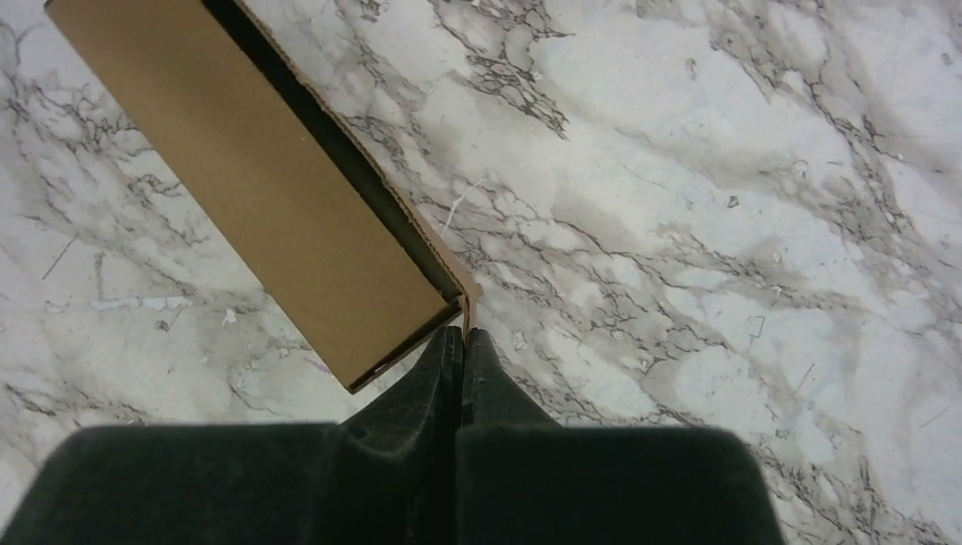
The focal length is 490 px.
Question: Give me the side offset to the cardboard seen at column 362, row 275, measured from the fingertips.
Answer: That's 3.7 cm to the left.

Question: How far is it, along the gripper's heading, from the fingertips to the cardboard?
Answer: Roughly 2.8 cm ahead of the tips.

